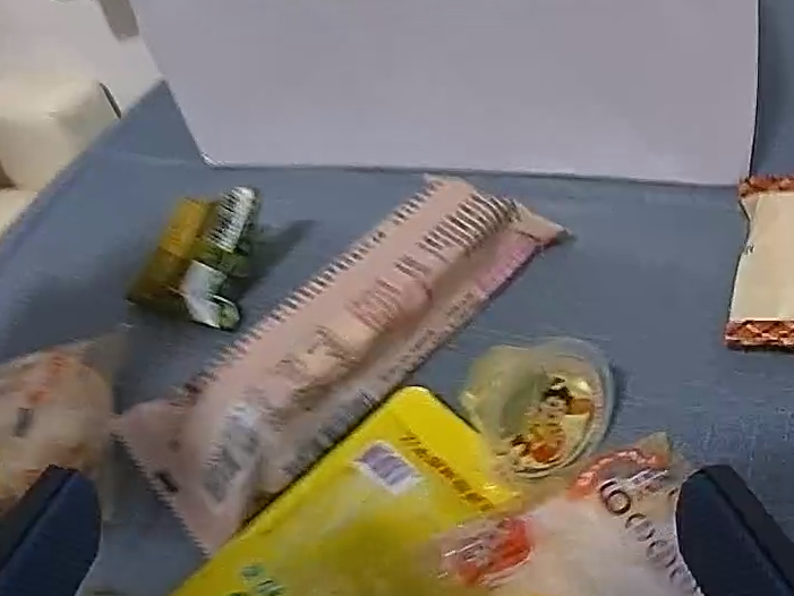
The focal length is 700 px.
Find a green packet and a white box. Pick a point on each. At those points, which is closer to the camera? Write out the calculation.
Green packet: at (201, 260), depth: about 27.9 cm
White box: at (578, 34), depth: about 24.4 cm
Depths: 24.4 < 27.9
Answer: white box
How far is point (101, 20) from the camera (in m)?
0.798
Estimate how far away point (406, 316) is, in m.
0.239
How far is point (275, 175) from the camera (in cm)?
35.6
